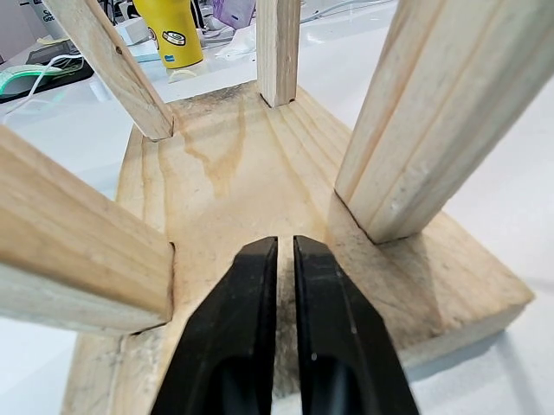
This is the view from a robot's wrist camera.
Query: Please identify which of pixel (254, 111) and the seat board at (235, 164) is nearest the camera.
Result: seat board at (235, 164)
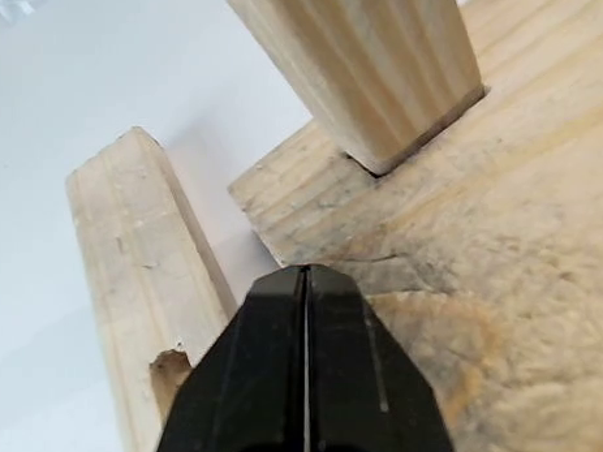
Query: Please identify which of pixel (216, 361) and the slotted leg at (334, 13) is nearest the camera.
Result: pixel (216, 361)
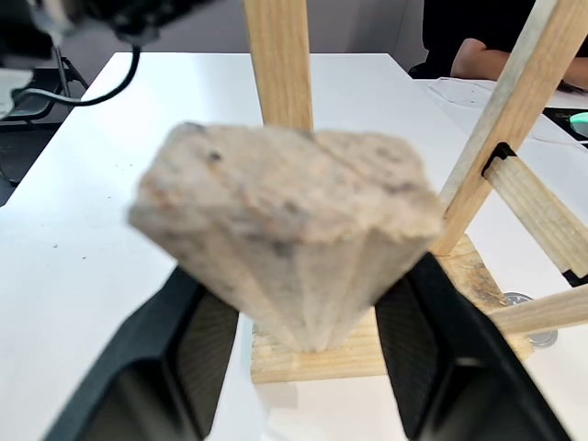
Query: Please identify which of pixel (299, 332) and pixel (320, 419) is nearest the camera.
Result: pixel (299, 332)
